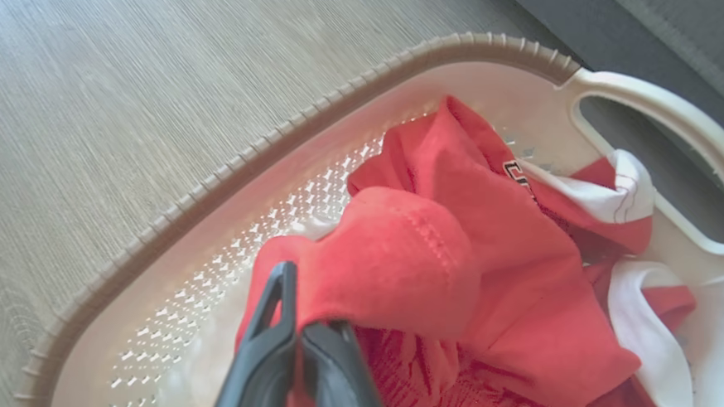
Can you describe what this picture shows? A dark gripper is holding red fabric over a light-coloured plastic basket containing red and white clothing, which sits on a grey wood-look floor.
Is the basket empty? No, there are red and white clothes in it.
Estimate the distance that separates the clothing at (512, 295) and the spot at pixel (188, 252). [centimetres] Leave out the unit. 15.6
